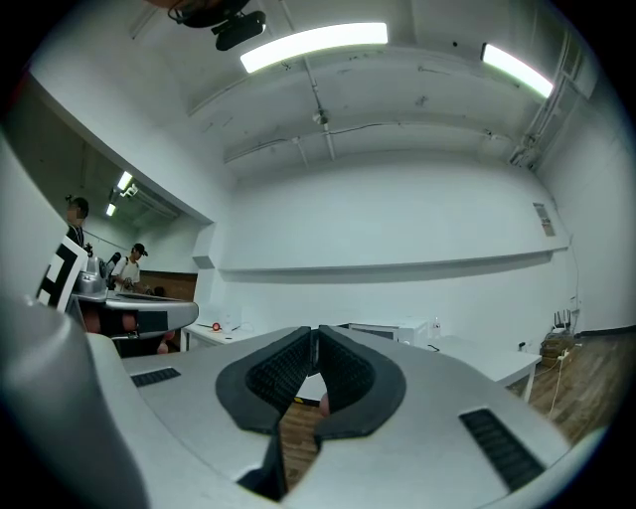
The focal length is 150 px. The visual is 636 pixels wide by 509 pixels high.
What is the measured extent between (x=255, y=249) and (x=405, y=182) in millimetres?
1973

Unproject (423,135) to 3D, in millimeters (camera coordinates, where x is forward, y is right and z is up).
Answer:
(1423, 1407, 1541)

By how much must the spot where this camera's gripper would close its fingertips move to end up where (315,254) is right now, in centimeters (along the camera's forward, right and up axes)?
(141.9, -0.4, 3.3)

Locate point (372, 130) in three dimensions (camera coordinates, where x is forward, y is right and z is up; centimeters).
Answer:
(151.5, 69.6, 153.3)

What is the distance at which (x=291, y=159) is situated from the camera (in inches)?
79.19

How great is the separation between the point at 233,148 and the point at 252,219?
1.287 m

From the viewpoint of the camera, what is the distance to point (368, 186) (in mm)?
1638

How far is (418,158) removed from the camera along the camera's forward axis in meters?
1.593

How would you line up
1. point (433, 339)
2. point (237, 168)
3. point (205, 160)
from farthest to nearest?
point (237, 168), point (205, 160), point (433, 339)

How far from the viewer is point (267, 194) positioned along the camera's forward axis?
202.9cm

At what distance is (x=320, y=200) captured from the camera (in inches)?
68.62

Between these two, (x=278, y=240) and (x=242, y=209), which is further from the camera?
(x=242, y=209)

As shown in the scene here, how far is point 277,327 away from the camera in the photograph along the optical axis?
153.7cm

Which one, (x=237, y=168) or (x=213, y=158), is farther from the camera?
(x=237, y=168)

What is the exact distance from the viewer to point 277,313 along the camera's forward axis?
5.209 feet

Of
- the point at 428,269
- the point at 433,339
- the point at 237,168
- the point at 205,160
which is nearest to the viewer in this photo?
the point at 433,339

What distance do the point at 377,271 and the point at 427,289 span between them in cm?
54.2

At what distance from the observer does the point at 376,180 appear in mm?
1641

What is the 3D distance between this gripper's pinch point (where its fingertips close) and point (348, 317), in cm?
144.0

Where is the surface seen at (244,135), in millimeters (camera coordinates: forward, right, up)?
(1755, -1050, 1724)

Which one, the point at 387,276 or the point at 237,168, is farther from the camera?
the point at 237,168

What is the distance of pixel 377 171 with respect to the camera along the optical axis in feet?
5.513

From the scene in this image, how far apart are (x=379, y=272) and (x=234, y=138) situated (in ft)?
8.875

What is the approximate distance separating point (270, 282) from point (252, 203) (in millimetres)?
1199

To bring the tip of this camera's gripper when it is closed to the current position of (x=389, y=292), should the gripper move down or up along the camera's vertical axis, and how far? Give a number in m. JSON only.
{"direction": "down", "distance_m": 0.334}

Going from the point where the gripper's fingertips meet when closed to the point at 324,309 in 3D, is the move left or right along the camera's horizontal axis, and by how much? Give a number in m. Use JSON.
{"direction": "right", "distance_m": 0.087}

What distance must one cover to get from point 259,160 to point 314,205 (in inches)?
48.35
